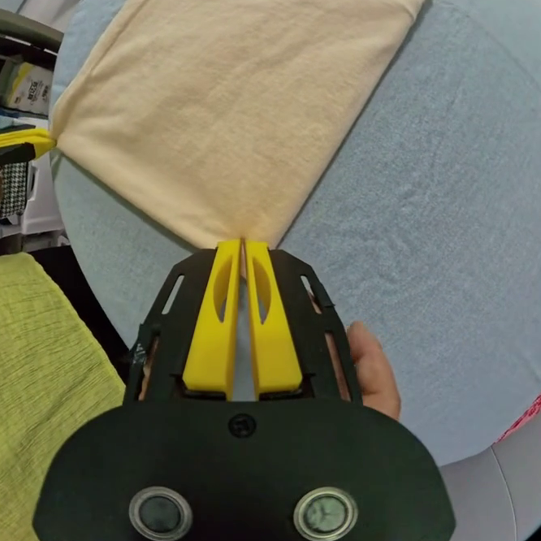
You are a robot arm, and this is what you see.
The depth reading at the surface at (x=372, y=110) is 17.1 cm.
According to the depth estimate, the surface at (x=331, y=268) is 21.9 cm from the camera.
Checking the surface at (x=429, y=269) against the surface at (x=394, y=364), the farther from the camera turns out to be the surface at (x=394, y=364).
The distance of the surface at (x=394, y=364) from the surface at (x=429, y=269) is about 11.9 cm.
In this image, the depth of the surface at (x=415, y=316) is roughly 22.3 cm.
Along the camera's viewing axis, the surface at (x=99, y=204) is 23.2 cm out.
